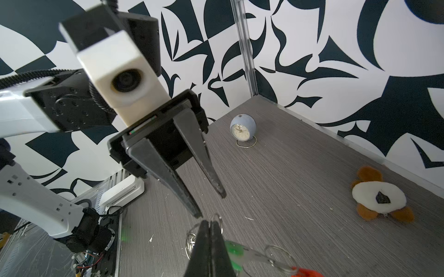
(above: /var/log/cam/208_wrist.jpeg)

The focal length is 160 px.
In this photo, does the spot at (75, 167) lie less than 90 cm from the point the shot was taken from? Yes.
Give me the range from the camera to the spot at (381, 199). The distance between the lens and the spot at (381, 199) is 30.0 cm.
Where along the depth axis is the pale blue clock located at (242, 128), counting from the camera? The pale blue clock located at (242, 128) has a depth from the camera of 52.0 cm.
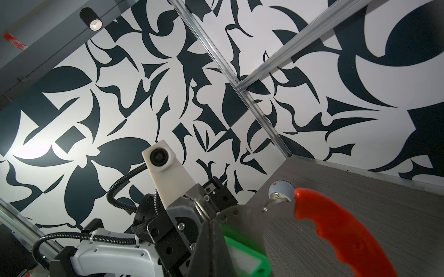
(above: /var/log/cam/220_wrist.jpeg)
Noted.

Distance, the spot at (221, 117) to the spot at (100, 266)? The vector from the spot at (221, 117) to the spot at (100, 266) has a length of 62.0 cm.
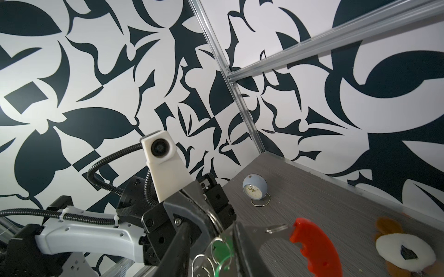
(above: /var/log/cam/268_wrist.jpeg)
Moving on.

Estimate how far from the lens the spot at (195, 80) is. Relative to the camera, the spot at (195, 80) sits at a depth of 70.8 cm.
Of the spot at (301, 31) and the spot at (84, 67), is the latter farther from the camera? Yes.
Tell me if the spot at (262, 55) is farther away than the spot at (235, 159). No.
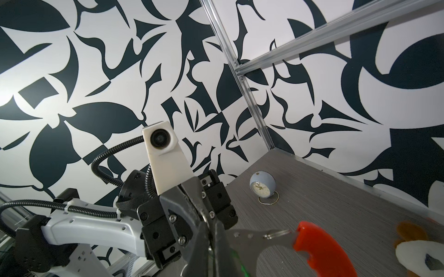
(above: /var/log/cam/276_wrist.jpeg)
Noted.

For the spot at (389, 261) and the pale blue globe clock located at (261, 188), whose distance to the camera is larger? From the camera's viewpoint, the farther of the spot at (389, 261) and the pale blue globe clock located at (261, 188) is the pale blue globe clock located at (261, 188).
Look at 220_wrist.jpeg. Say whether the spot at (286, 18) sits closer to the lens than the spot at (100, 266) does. No.
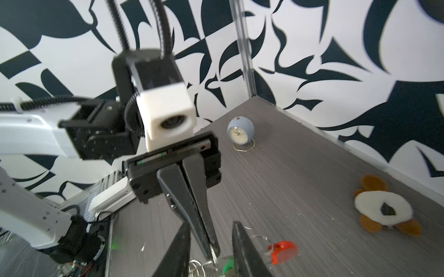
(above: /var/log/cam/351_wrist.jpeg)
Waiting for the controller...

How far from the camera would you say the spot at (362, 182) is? The distance between the camera and the spot at (362, 182) comes out to 33.5 cm.
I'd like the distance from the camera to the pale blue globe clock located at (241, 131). The pale blue globe clock located at (241, 131) sits 49.9 cm from the camera.
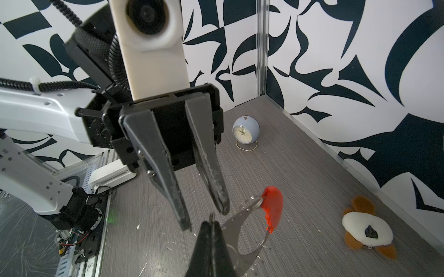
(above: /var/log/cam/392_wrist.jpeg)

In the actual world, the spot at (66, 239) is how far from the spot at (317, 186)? Taking depth into account, the spot at (66, 239) and the spot at (317, 186) are 72.7 cm apart.
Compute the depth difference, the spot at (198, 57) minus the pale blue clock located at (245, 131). Measured from the camera, the spot at (198, 57) sits behind the pale blue clock located at (245, 131) by 9.9 cm.
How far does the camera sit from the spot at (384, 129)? Along the camera's viewing axis, the spot at (384, 129) is 35.2 cm out.
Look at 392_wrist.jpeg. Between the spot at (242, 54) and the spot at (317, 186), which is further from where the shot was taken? As for the spot at (317, 186) and the spot at (242, 54), the farther away is the spot at (242, 54).
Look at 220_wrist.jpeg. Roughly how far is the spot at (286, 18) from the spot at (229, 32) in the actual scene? The direct distance between the spot at (286, 18) and the spot at (229, 32) works out to 23.9 cm.
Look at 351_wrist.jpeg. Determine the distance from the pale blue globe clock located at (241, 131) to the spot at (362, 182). The estimated distance from the spot at (362, 182) to the pale blue globe clock located at (241, 131) is 30.5 cm.
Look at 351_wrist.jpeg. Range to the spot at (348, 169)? In camera coordinates, the spot at (348, 169) has a depth of 38.7 cm.
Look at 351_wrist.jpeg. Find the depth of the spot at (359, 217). Looking through the camera, the spot at (359, 217) is about 32.0 cm away.
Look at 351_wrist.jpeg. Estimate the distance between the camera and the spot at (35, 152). Along the camera's viewing axis, the spot at (35, 152) is 21.6 cm out.
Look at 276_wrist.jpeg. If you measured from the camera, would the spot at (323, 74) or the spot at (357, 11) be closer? In the comparison between the spot at (323, 74) and the spot at (357, 11), the closer to the camera is the spot at (357, 11).
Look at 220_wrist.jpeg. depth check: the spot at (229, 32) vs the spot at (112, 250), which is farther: Of the spot at (229, 32) and the spot at (112, 250), the one farther from the camera is the spot at (229, 32).
